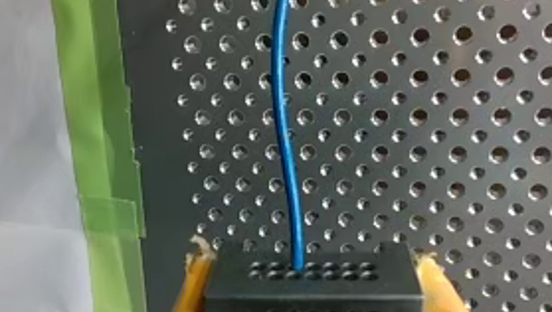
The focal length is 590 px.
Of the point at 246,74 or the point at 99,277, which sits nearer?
the point at 246,74

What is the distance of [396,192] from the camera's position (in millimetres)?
323

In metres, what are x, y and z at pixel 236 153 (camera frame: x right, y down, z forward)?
(-0.023, -0.002, 0.343)

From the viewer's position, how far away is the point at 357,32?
0.988ft

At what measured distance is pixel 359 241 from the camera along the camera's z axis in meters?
0.338

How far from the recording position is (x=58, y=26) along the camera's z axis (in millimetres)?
345

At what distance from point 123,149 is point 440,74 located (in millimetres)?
187

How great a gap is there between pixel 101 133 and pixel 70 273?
0.110 meters

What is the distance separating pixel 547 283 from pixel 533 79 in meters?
0.114

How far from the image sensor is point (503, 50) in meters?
0.285

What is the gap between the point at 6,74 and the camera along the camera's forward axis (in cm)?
37.0

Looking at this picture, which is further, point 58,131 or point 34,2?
point 58,131

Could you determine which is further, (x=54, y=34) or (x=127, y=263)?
(x=127, y=263)

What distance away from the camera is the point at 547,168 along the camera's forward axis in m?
0.297

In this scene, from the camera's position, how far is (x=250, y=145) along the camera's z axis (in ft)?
1.105

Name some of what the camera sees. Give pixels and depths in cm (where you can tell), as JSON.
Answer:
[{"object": "blue cable", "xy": [283, 123]}, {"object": "black connector block", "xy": [313, 281], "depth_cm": 11.2}]

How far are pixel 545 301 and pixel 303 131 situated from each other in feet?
0.536

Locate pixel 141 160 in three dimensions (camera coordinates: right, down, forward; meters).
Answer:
(-0.080, 0.003, 0.360)
